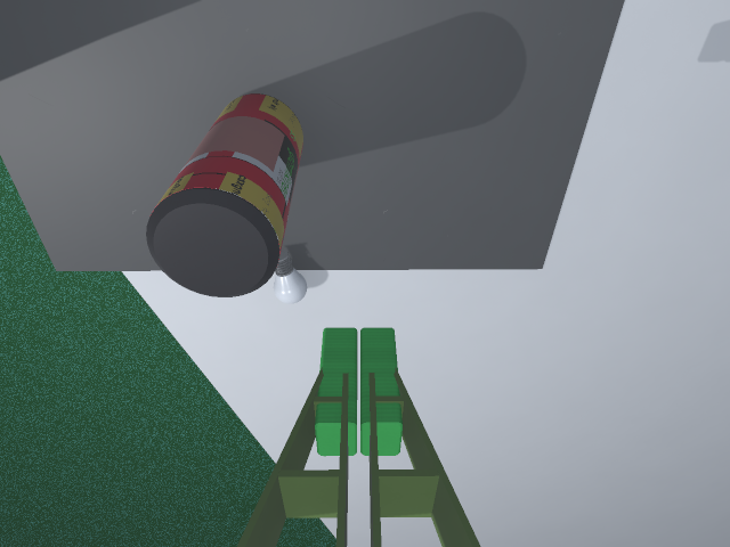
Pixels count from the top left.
[INFO] the can lateral offset from the jaws: 48 mm to the left
[INFO] range to the bulb from gripper tips: 196 mm
[INFO] closer to gripper tips (pixel 110,80, pixel 259,169): pixel 259,169
